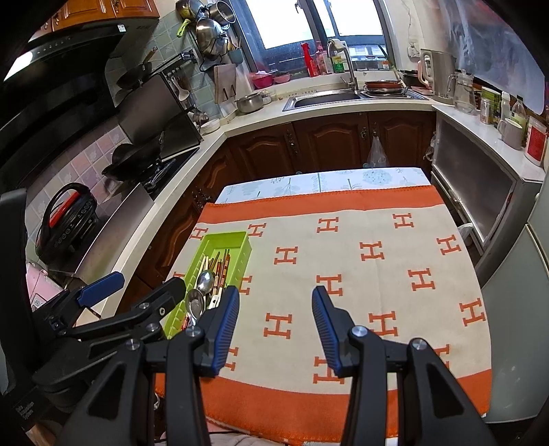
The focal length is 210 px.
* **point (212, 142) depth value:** 0.88 m
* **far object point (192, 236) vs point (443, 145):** point (443, 145)
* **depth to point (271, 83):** 1.19 m
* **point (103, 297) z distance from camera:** 0.15 m
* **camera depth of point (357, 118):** 0.82 m
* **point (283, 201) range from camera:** 0.56 m
